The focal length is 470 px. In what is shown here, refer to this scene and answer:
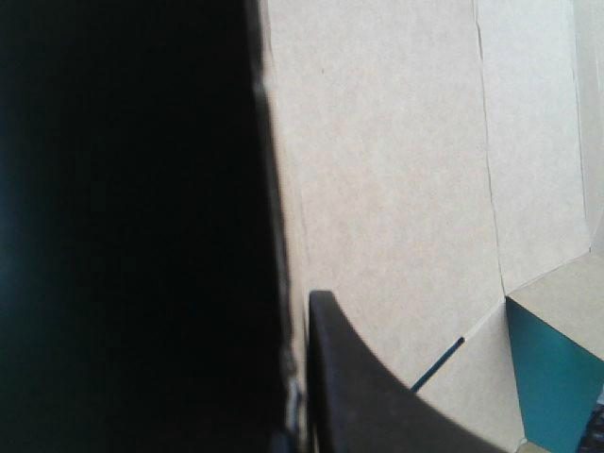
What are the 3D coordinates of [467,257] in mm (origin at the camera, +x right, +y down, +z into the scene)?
(106, 34, 293)

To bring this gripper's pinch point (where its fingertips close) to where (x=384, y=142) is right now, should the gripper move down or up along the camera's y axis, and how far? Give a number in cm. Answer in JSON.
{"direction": "up", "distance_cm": 6.2}

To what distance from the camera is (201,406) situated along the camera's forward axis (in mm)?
70

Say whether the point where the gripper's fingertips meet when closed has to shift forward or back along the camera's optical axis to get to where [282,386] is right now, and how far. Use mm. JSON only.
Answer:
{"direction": "back", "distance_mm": 42}

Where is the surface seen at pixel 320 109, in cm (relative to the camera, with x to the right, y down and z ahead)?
(0.9, -4.0, 19.9)

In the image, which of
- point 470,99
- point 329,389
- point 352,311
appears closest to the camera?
point 329,389

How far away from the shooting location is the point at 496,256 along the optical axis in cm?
32.2

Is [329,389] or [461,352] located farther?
[461,352]

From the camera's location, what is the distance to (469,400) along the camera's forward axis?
0.29 metres

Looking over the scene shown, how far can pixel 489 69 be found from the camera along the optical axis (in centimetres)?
31.7

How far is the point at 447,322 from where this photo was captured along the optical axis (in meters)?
0.27

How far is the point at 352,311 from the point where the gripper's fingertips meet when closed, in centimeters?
9.7

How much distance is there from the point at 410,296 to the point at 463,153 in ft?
0.33

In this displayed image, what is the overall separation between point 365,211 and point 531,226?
8.23 inches

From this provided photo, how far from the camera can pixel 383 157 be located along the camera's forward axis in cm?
23.1

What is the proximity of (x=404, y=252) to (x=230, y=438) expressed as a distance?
0.19m

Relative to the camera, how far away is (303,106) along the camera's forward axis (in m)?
0.19

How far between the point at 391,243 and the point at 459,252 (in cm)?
7.2

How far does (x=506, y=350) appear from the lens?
0.33 meters

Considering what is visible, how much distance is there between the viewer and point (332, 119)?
0.670ft

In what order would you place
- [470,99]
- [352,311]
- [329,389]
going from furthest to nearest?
[470,99] > [352,311] > [329,389]

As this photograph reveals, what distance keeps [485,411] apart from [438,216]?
5.46 inches

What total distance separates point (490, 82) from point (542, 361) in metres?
0.19

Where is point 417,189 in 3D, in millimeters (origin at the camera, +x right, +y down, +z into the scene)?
(65, -8, 253)

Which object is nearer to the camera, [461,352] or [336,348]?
[336,348]

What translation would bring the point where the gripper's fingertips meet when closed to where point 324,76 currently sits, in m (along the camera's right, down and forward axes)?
(0.010, -0.086, 0.081)

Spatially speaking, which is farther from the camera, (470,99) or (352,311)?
(470,99)
